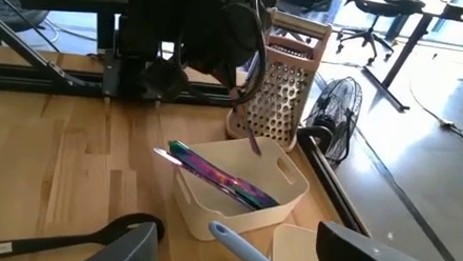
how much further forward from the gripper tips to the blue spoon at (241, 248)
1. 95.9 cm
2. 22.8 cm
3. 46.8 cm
2. 22.8 cm
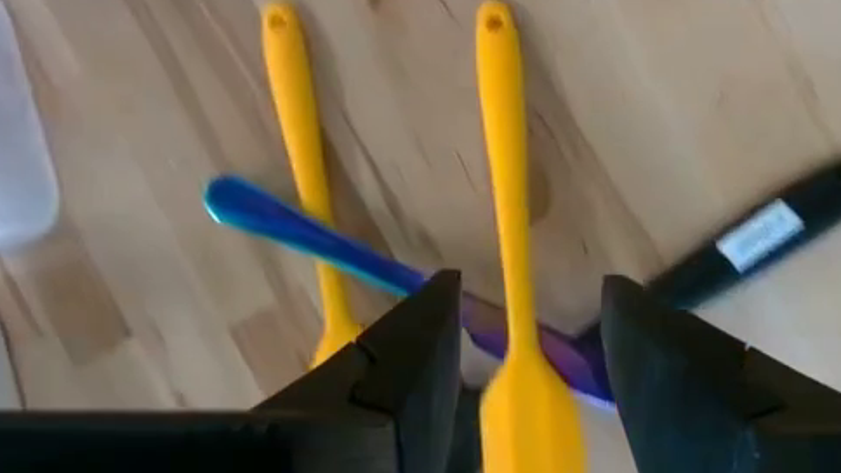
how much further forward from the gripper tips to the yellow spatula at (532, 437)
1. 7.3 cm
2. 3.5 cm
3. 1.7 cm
1. 7.3 cm
